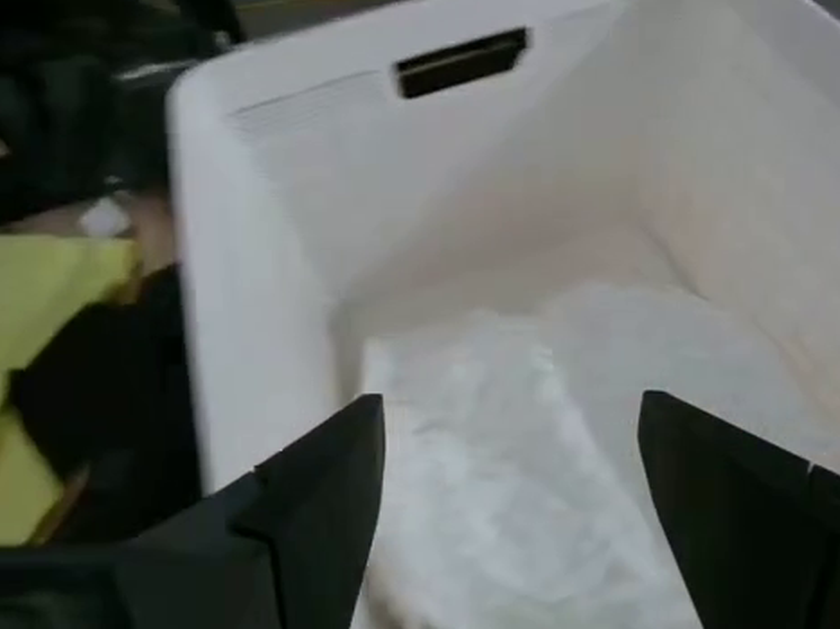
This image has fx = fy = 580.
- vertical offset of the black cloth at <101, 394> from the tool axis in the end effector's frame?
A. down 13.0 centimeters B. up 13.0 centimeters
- A
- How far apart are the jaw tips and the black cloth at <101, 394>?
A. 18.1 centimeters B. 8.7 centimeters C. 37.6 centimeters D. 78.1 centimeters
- C
